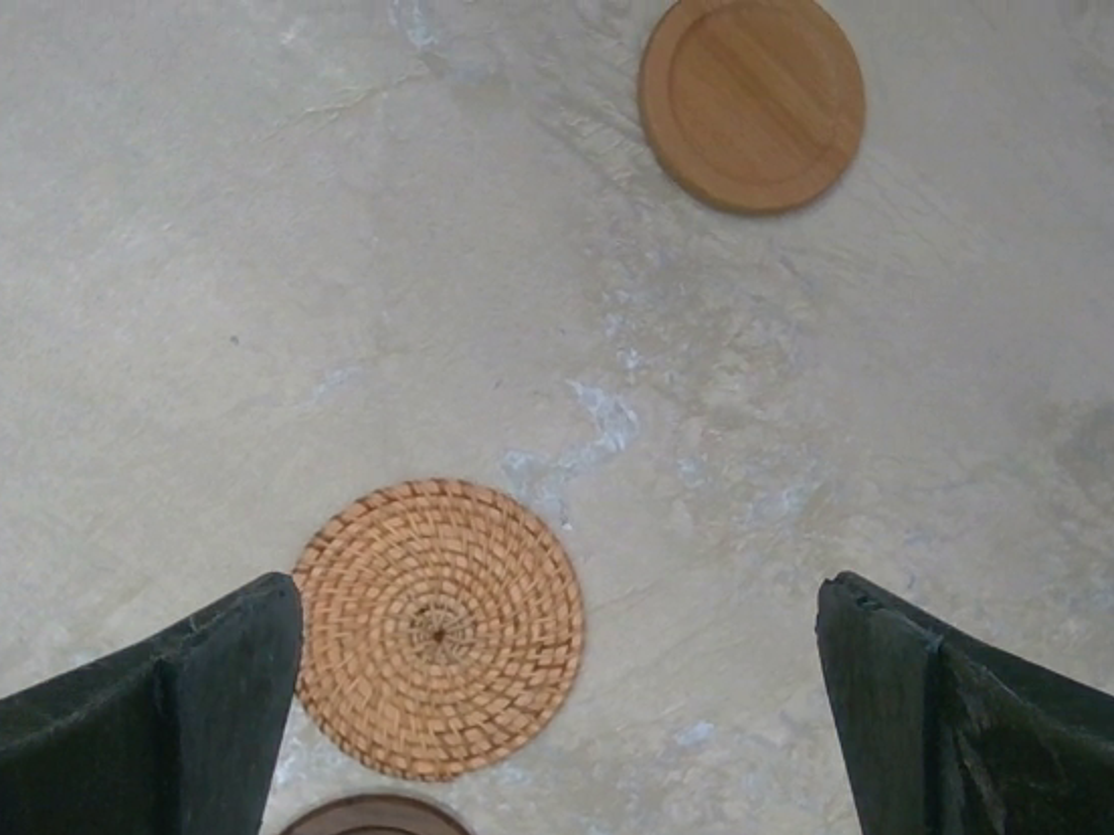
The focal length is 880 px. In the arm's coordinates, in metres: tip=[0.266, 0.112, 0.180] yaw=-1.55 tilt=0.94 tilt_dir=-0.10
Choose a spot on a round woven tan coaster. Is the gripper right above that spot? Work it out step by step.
Round woven tan coaster: at (435, 575)
Going straight down, the gripper lands at: (491, 556)
Error right in the picture ≈ -0.020 m
Error up in the picture ≈ -0.007 m
Picture right, in the arm's axes = (cos(yaw), sin(yaw)) = (cos(-1.55), sin(-1.55)) = (0.021, -1.000)
Picture up, in the arm's axes = (-sin(yaw), cos(yaw)) = (1.000, 0.021)
Move = error right × picture right + error up × picture up = -0.020 × (0.021, -1.000) + (-0.007) × (1.000, 0.021) = (-0.007, 0.020) m
New position = tip + move = (0.266, 0.112) + (-0.007, 0.020) = (0.259, 0.132) m
Length of the move = √((-0.007)² + 0.020²) = 0.021 m
Lined up (within 0.02 m)? 0.021 ≥ 0.02, so no
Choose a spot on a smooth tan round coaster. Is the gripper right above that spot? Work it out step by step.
Smooth tan round coaster: at (751, 71)
Going straight down, the gripper lands at: (491, 556)
Error right in the picture ≈ 0.099 m
Error up in the picture ≈ 0.184 m
Picture right, in the arm's axes = (cos(yaw), sin(yaw)) = (cos(-1.55), sin(-1.55)) = (0.021, -1.000)
Picture up, in the arm's axes = (-sin(yaw), cos(yaw)) = (1.000, 0.021)
Move = error right × picture right + error up × picture up = 0.099 × (0.021, -1.000) + 0.184 × (1.000, 0.021) = (0.186, -0.095) m
New position = tip + move = (0.266, 0.112) + (0.186, -0.095) = (0.452, 0.017) m
Length of the move = √(0.186² + (-0.095)²) = 0.209 m
Lined up (within 0.02 m)? 0.209 ≥ 0.02, so no
